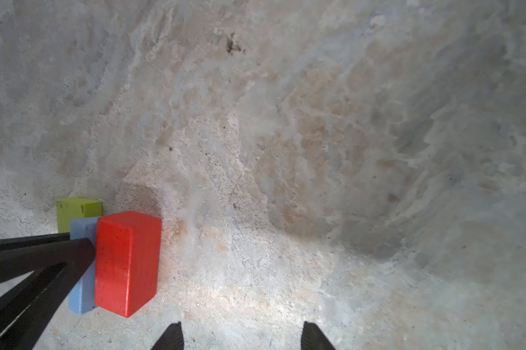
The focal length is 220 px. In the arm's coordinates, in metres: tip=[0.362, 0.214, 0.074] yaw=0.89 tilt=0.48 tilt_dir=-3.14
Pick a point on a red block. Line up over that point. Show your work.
Red block: pixel (127, 245)
Spot straight below the gripper: (266, 281)
Error right in the image ≈ -0.082 m
Error up in the image ≈ 0.025 m
Image right, in the arm's axes = (cos(yaw), sin(yaw)) = (cos(0.89), sin(0.89)) = (0.629, 0.777)
Image up, in the arm's axes = (-sin(yaw), cos(yaw)) = (-0.777, 0.629)
Move = error right × image right + error up × image up = -0.082 × (0.629, 0.777) + 0.025 × (-0.777, 0.629) = (-0.071, -0.048) m
Goal = tip + move = (0.362, 0.214) + (-0.071, -0.048) = (0.291, 0.166) m
Length of the move = √((-0.071)² + (-0.048)²) = 0.086 m
Lined up already (within 0.02 m)? 0.086 ≥ 0.02, so no
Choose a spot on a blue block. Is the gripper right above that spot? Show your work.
Blue block: pixel (83, 227)
Spot straight below the gripper: (266, 281)
Error right in the image ≈ -0.114 m
Error up in the image ≈ 0.035 m
Image right, in the arm's axes = (cos(yaw), sin(yaw)) = (cos(0.89), sin(0.89)) = (0.629, 0.777)
Image up, in the arm's axes = (-sin(yaw), cos(yaw)) = (-0.777, 0.629)
Move = error right × image right + error up × image up = -0.114 × (0.629, 0.777) + 0.035 × (-0.777, 0.629) = (-0.099, -0.067) m
Goal = tip + move = (0.362, 0.214) + (-0.099, -0.067) = (0.263, 0.147) m
Length of the move = √((-0.099)² + (-0.067)²) = 0.120 m
Lined up (within 0.02 m)? 0.120 ≥ 0.02, so no
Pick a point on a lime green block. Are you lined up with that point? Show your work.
Lime green block: pixel (72, 207)
Spot straight below the gripper: (266, 281)
Error right in the image ≈ -0.144 m
Error up in the image ≈ 0.044 m
Image right, in the arm's axes = (cos(yaw), sin(yaw)) = (cos(0.89), sin(0.89)) = (0.629, 0.777)
Image up, in the arm's axes = (-sin(yaw), cos(yaw)) = (-0.777, 0.629)
Move = error right × image right + error up × image up = -0.144 × (0.629, 0.777) + 0.044 × (-0.777, 0.629) = (-0.125, -0.084) m
Goal = tip + move = (0.362, 0.214) + (-0.125, -0.084) = (0.237, 0.130) m
Length of the move = √((-0.125)² + (-0.084)²) = 0.151 m
Lined up (within 0.02 m)? 0.151 ≥ 0.02, so no
